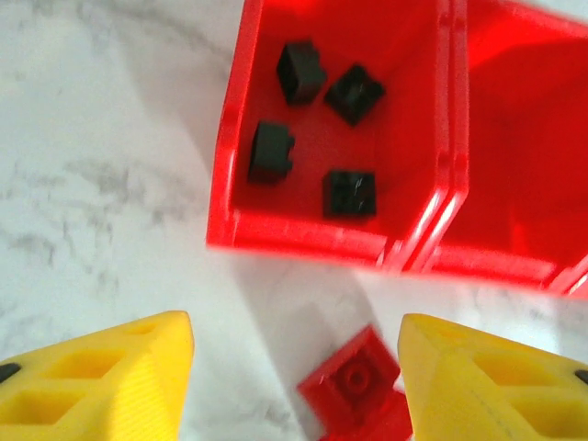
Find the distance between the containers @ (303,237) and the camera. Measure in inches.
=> 8.1 inches
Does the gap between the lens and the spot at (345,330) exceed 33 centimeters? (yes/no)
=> No
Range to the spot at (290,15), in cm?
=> 24.6 centimeters
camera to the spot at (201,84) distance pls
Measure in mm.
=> 253 millimeters
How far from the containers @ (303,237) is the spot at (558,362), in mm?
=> 147 millimeters
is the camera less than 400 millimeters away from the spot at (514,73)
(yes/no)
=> Yes
